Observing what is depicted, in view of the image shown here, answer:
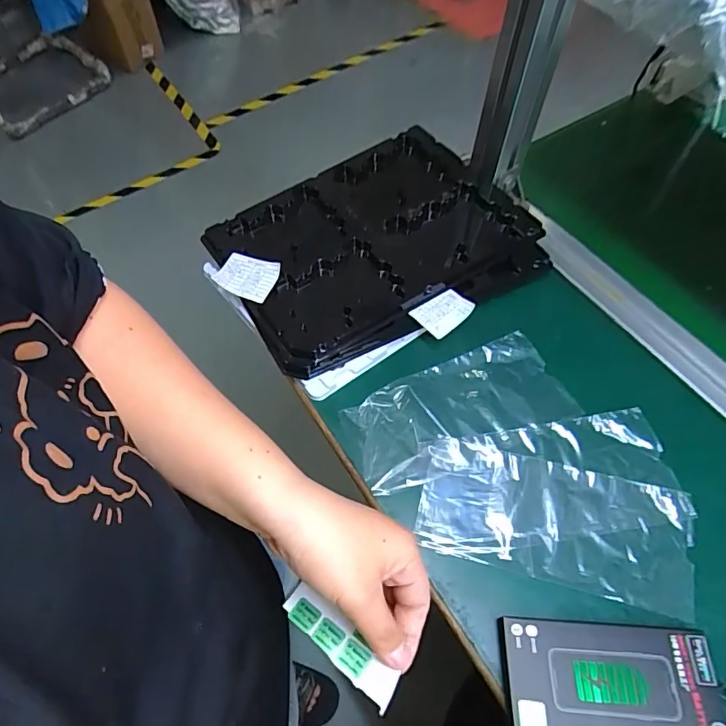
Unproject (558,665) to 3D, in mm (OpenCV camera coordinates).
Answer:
(134, 211, 333)

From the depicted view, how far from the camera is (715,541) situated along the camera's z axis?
1.321 feet

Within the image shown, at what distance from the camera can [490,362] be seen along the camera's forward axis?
0.491 metres

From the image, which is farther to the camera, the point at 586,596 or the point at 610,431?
the point at 610,431

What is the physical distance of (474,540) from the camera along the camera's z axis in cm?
39.6

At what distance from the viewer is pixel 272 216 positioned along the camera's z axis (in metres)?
0.583

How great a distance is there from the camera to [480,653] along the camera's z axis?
0.349 meters

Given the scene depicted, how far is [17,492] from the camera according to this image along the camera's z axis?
0.141 m

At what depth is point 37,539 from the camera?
140 millimetres

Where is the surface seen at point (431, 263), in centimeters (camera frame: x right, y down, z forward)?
(6.6, -9.7, 53.5)

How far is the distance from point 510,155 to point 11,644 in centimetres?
61.2

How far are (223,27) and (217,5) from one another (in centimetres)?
7.6

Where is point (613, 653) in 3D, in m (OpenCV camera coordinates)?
(0.171, 0.202, 0.339)

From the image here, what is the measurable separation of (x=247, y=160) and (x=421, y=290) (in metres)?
1.719

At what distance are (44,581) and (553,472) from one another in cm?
39.1

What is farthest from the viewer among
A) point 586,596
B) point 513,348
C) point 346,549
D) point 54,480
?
point 513,348

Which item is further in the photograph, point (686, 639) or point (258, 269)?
point (258, 269)

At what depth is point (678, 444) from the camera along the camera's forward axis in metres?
0.446

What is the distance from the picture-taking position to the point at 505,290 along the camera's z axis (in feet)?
1.735

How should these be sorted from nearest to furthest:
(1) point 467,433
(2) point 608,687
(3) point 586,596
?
(2) point 608,687, (3) point 586,596, (1) point 467,433

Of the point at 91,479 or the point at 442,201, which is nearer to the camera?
the point at 91,479

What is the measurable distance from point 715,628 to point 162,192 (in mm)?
2023

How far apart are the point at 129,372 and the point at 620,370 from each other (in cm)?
42.5
